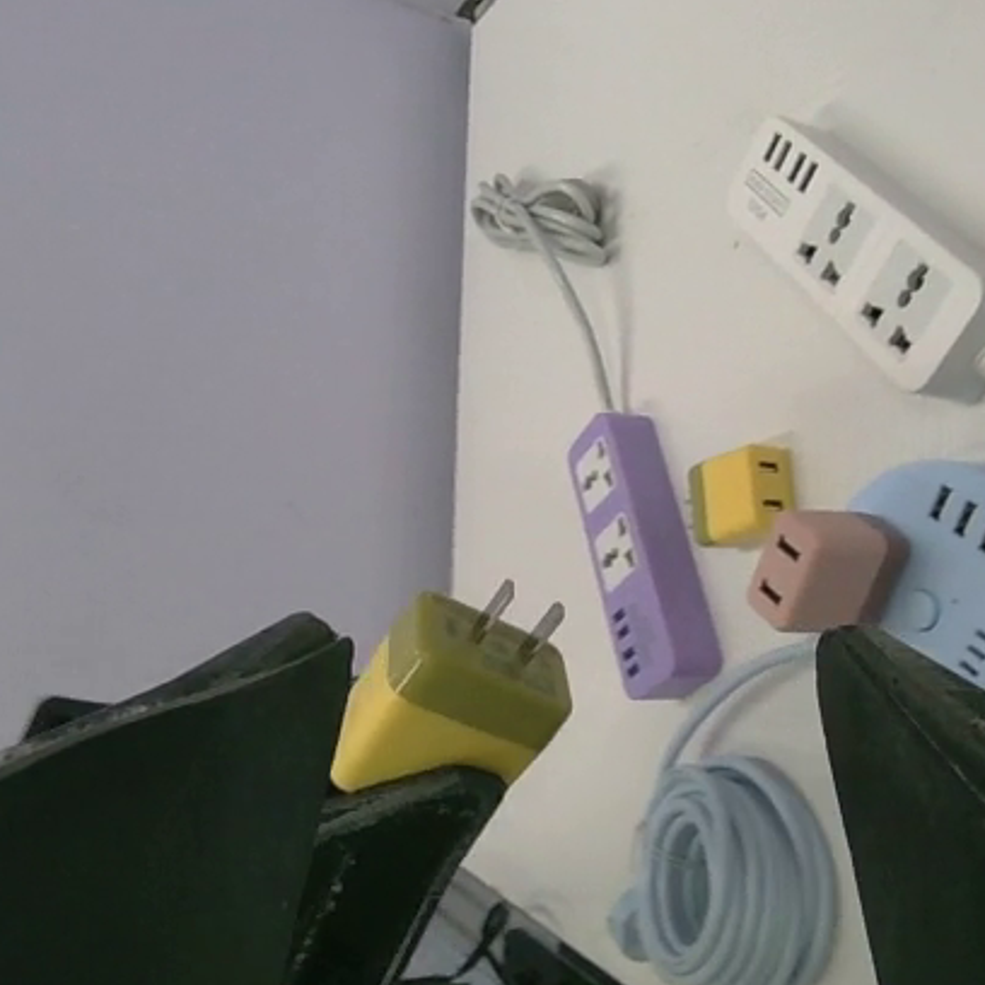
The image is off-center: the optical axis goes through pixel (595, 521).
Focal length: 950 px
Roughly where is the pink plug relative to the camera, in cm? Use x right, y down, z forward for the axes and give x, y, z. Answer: (8.0, 1.5, 32.3)
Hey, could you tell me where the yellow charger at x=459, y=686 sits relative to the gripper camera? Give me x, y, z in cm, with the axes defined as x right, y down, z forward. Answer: (-2.9, 3.5, 20.2)
